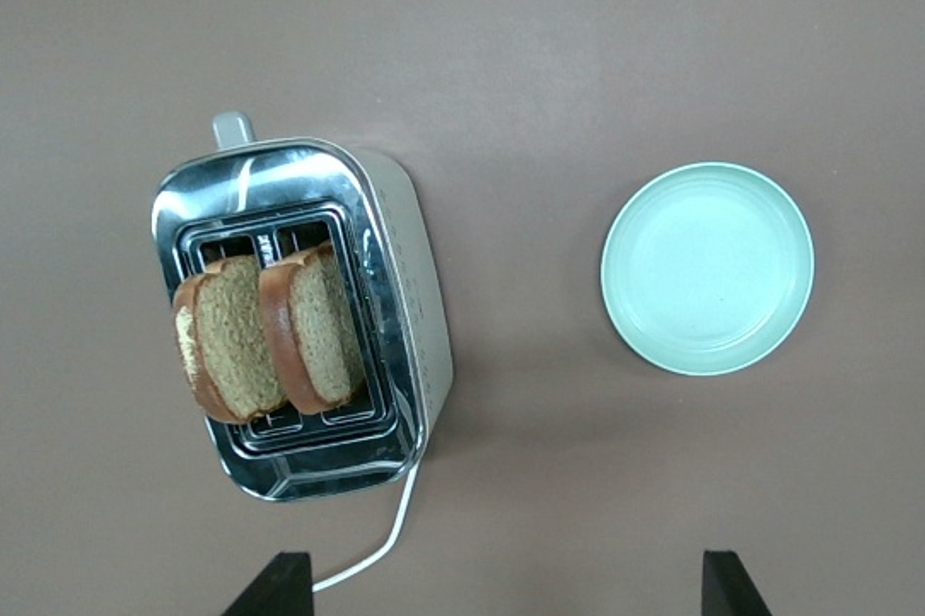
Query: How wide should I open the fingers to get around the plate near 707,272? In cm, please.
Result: 19.8
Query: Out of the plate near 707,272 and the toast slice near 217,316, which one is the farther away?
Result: plate
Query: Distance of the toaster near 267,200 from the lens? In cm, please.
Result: 43.0
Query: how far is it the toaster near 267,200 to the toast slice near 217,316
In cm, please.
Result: 8.1
